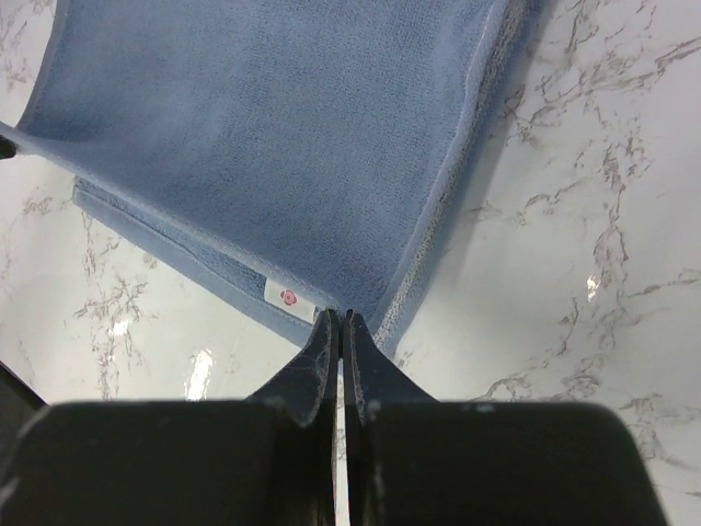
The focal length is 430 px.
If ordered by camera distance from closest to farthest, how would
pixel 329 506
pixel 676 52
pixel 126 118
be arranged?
pixel 329 506 < pixel 676 52 < pixel 126 118

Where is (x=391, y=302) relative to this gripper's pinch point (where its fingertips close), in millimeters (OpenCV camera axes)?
(21, -4, 37)

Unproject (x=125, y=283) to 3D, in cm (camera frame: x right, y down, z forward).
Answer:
(-14.9, 1.3, 28.4)

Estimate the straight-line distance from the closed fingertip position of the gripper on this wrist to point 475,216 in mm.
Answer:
77

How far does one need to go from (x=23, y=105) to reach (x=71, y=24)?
0.11 meters

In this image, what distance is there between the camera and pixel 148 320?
27.9 centimetres

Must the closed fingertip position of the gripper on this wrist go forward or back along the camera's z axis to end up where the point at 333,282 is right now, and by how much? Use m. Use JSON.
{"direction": "forward", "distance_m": 0.041}

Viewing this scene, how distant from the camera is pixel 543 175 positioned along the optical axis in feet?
0.55

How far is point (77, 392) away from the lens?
0.32 m

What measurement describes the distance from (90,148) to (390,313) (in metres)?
0.18

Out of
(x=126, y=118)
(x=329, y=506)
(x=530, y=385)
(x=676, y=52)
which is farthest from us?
(x=126, y=118)

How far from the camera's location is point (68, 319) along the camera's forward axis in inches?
12.49

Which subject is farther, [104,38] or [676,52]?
[104,38]

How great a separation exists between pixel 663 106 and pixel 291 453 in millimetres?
174

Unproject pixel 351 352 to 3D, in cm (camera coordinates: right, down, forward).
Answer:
(0.1, 2.2, 10.6)

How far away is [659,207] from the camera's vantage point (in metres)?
0.15

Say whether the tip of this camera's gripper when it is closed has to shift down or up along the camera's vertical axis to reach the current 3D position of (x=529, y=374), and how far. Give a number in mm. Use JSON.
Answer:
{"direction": "down", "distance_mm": 26}

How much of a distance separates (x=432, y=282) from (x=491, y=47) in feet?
0.32

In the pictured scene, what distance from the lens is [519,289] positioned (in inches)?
6.98

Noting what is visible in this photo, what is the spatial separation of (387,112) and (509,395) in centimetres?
13.4

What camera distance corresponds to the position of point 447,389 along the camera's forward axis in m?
0.20

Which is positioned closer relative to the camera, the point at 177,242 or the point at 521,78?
the point at 521,78

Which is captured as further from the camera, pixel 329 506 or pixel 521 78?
pixel 521 78

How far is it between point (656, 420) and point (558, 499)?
17.2cm

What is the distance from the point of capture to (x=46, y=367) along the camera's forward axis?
33.8cm

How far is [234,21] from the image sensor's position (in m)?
0.21

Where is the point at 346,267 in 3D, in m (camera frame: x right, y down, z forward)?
(-0.001, 0.002, 0.192)
